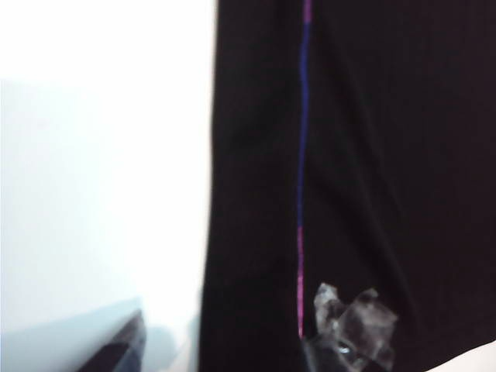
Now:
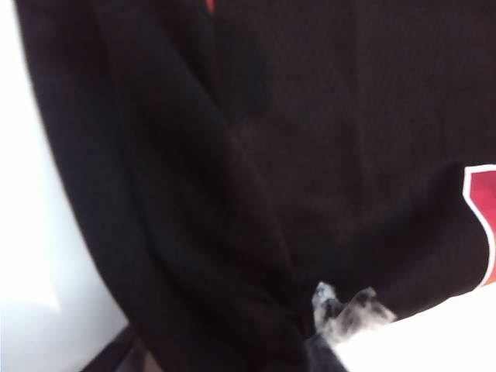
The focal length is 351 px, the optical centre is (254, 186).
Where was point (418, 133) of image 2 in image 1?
[430, 34]
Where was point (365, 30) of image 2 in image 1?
out of view
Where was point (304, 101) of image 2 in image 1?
out of view
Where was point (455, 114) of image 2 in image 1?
[450, 35]
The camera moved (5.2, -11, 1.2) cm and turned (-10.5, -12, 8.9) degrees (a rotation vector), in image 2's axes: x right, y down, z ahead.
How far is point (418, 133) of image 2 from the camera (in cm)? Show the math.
Same point in image 1: (430, 34)
Lens distortion: small
With the camera's turn undone = (430, 34) rotated by (10.5, 12, -8.9) degrees = (525, -122)
Disparity in y = -122 − 133 = -255 px
Pixels from centre = -122 − 186 = -308 px
Depth = (focal length × move down − pixels from centre × move ahead) / disparity = (351 × (-11) − (-308) × 1.2) / (-255) = (-3861 − (-369.6)) / (-255) = -3491.4 / (-255) = 13.7 cm
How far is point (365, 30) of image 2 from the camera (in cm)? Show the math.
Same point in image 1: out of view, so can't triangulate
Depth by eye ≈ 12.3 cm
